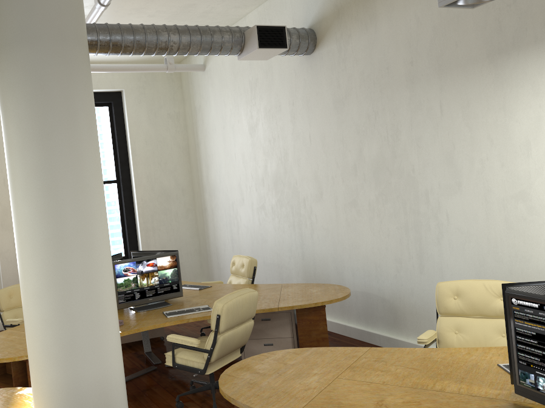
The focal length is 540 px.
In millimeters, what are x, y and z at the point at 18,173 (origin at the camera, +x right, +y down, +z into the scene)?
(-1318, -160, 2640)

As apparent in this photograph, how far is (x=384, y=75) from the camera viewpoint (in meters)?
5.84

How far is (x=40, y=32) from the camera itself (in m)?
2.62

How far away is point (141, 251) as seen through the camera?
632cm

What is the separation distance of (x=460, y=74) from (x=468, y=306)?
2.05 meters

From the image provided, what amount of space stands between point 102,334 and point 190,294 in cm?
348

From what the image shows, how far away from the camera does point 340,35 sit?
6.33m

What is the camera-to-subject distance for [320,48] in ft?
21.8

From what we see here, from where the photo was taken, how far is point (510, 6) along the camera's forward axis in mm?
4662

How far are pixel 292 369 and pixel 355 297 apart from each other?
326 cm

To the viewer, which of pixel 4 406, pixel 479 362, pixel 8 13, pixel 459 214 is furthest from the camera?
pixel 459 214

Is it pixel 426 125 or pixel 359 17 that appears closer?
pixel 426 125

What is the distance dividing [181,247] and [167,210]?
77cm

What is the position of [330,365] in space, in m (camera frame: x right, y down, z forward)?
(0.35, 1.02, 3.48)

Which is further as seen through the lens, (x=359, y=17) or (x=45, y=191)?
(x=359, y=17)

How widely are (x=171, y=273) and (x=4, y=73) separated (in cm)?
349

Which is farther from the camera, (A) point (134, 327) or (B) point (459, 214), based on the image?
(B) point (459, 214)

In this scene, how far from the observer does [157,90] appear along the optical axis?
9891mm

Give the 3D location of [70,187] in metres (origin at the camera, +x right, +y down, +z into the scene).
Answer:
(-1.05, -0.09, 2.67)

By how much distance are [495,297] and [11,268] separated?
7.02 meters

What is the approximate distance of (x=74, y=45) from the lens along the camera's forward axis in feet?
8.99

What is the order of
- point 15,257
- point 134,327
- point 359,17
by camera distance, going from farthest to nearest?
point 15,257 > point 359,17 > point 134,327

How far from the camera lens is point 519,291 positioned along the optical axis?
2720mm
